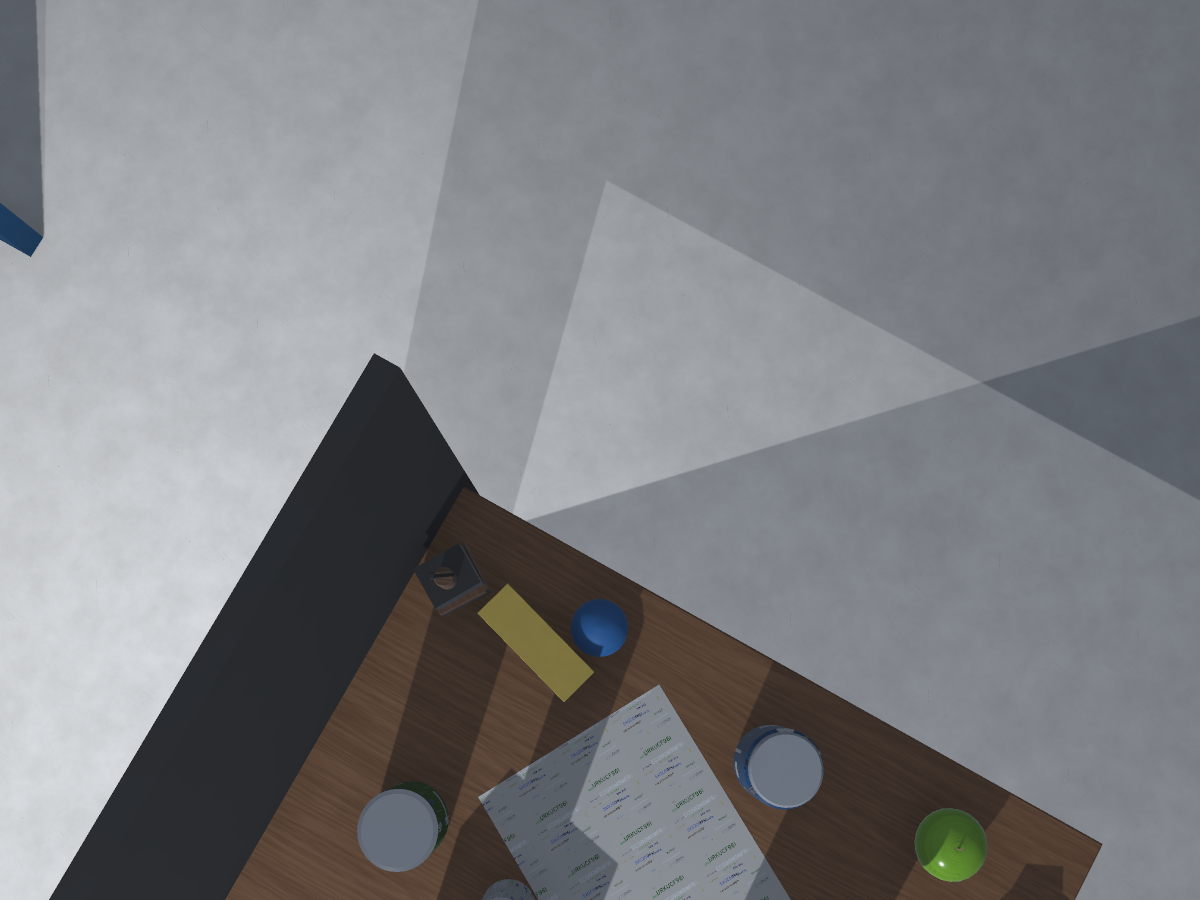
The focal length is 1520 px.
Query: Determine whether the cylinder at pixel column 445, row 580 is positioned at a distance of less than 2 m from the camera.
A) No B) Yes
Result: B)
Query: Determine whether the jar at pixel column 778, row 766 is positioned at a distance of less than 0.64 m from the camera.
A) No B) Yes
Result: A)
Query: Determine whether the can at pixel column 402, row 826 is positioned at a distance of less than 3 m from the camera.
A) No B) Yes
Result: B)
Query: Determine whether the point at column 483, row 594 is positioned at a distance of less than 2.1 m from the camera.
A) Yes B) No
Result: A)
